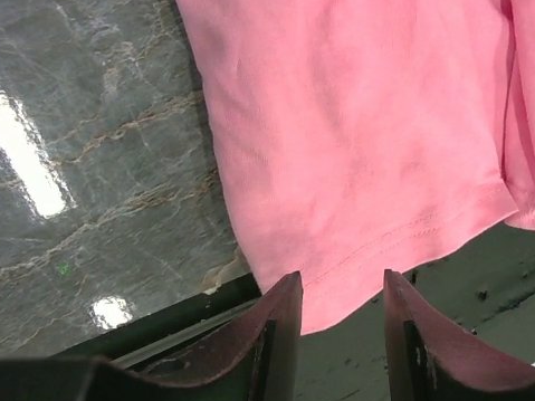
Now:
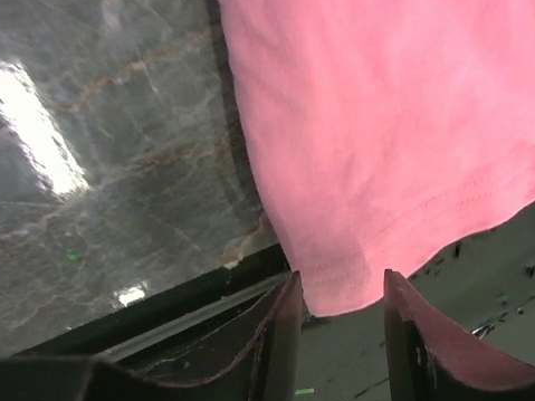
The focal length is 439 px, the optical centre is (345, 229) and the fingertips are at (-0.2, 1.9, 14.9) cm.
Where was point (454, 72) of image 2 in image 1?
[403, 125]
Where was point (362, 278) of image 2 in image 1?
[324, 303]
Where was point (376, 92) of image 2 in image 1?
[335, 143]
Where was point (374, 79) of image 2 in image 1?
[333, 133]
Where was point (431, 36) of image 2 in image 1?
[382, 96]
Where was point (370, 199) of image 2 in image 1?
[331, 234]
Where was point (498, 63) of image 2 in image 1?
[442, 117]
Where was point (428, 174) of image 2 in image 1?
[383, 212]
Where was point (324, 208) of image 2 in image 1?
[291, 242]
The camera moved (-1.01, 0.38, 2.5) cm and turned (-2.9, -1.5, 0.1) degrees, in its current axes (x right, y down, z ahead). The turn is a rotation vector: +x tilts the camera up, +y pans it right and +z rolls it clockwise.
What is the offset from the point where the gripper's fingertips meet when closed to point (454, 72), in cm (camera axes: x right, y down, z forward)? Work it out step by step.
Same point in image 1: (403, 125)
Lens distortion: small
Corrected for the turn = (403, 125) rotated by (2.9, 1.5, -0.1) degrees = (415, 101)
Shift in x = 415 - 454 = -39 px
Pixels from centre = 415 - 345 = 70 px
Depth = (focal length * move right - pixels from centre * move ahead) / shift = (439 * (-1.01) - 70 * 2.5) / (-39) = (-443.39 - 175) / (-39) = -618.39 / (-39) = 15.9 cm
Right of the camera = (x - centre x) * depth / focal length = (454 - 345) * 15.9 / 439 = 3.9 cm
Down from the camera = (y - centre y) * depth / focal length = (72 - 229) * 15.9 / 439 = -5.7 cm
From the fingertips = (right, down, depth) - fingertips = (3.9, -5.7, 15.9) - (-0.2, 1.9, 14.9) = (4.1, -7.6, 1.0) cm
Would closing now pinch that exact spot? no
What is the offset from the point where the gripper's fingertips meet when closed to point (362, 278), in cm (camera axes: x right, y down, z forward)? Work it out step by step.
Same point in image 1: (324, 303)
Lens distortion: small
Corrected for the turn = (324, 303) rotated by (2.9, 1.5, -0.1) degrees = (336, 280)
Shift in x = 336 - 362 = -26 px
Pixels from centre = 336 - 345 = -9 px
Depth = (focal length * move right - pixels from centre * move ahead) / shift = (439 * (-1.01) - (-9) * 2.5) / (-26) = (-443.39 - (-22.5)) / (-26) = -420.89 / (-26) = 16.2 cm
Right of the camera = (x - centre x) * depth / focal length = (362 - 345) * 16.2 / 439 = 0.6 cm
Down from the camera = (y - centre y) * depth / focal length = (278 - 229) * 16.2 / 439 = 1.8 cm
From the fingertips = (right, down, depth) - fingertips = (0.6, 1.8, 16.2) - (-0.2, 1.9, 14.9) = (0.8, -0.1, 1.3) cm
Would closing now pinch that exact spot? maybe
